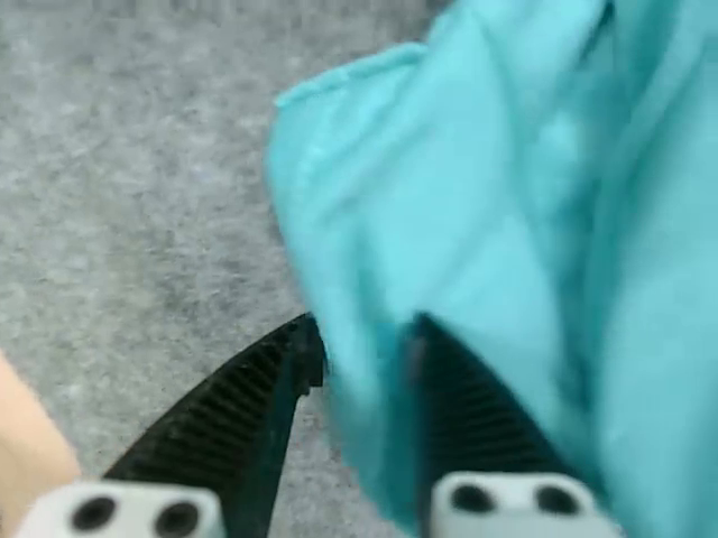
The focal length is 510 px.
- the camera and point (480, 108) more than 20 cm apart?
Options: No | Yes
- No
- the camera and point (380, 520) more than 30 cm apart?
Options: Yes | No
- No
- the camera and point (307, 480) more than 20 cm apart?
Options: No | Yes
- No
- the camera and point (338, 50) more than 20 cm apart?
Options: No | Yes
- No
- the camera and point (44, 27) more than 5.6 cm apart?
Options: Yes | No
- Yes
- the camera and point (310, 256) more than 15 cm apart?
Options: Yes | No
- No
